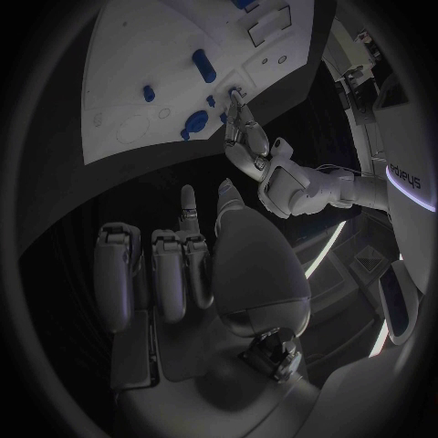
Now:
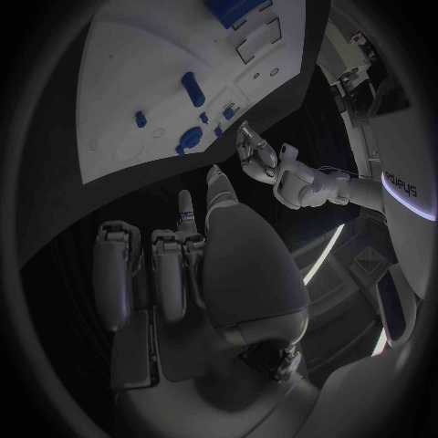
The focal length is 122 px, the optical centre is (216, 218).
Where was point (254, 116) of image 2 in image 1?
[259, 105]
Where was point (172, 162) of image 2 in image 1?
[176, 148]
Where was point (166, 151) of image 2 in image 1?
[170, 135]
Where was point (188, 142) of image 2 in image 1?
[193, 126]
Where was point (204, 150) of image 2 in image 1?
[209, 137]
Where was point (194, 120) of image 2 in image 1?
[201, 103]
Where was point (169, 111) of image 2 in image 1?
[177, 89]
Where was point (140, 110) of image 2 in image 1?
[148, 84]
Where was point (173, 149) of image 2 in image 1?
[178, 133]
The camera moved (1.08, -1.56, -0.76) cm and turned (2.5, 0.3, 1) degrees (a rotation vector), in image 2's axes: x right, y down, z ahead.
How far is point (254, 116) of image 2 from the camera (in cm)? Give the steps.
In image 1: (259, 105)
Lens distortion: too large to triangulate
Estimated depth: about 38.0 cm
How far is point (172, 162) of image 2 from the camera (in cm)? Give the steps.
In image 1: (176, 148)
Lens distortion: too large to triangulate
Estimated depth: about 37.7 cm
